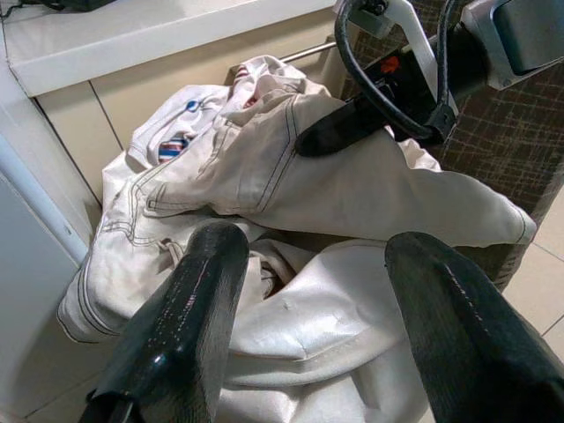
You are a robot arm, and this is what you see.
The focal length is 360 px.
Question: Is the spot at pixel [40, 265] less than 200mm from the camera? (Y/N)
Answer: N

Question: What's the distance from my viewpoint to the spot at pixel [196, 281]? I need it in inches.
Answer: roughly 2.7in

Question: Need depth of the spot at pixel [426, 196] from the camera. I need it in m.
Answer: roughly 0.261m

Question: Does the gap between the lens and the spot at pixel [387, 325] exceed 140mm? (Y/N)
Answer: Y

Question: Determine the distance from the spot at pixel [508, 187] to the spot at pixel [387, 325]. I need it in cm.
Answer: roughly 29.2cm

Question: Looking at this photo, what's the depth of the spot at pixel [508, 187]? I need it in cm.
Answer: roughly 45.6cm

